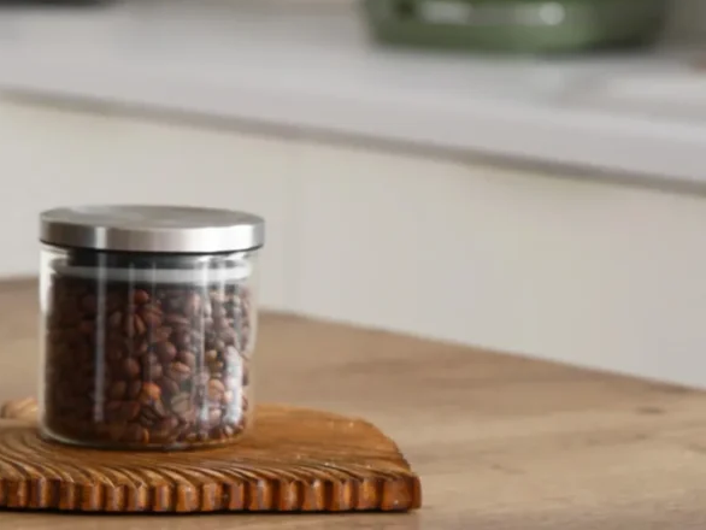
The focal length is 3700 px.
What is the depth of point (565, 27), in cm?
321.5
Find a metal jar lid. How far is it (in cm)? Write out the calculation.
Position in the image: (153, 229)
Edges: (41, 227), (264, 233)
Apparent size = √((264 − 41)² + (233 − 227)²) = 223 px
True size ≈ 9.7 cm
Depth = focal length × true size ÷ apparent size = 3700 × 9.7 ÷ 223 = 160.9 cm
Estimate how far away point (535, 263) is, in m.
2.793
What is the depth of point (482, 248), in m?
2.834
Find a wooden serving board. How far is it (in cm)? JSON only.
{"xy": [164, 480], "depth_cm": 156.7}
